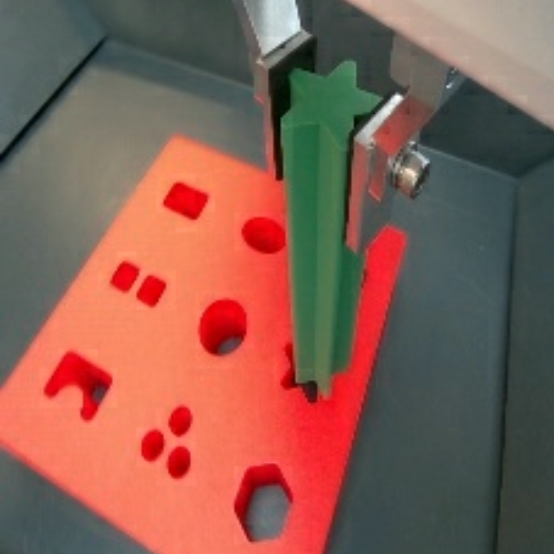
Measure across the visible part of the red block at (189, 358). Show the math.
True span ≈ 22.4 cm
Edges: (62, 302), (354, 431)
Span in pixels = √((354 − 62)² + (431 − 302)²) = 319 px
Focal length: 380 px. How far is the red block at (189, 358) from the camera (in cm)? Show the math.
Distance = focal length × true span ÷ span in pixels = 380 × 22.4 ÷ 319 = 26.7 cm
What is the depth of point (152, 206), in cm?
32.0
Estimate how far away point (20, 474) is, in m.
0.28
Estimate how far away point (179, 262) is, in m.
0.30
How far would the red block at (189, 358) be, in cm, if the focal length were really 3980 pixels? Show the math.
Distance = focal length × true span ÷ span in pixels = 3980 × 22.4 ÷ 319 = 279.5 cm
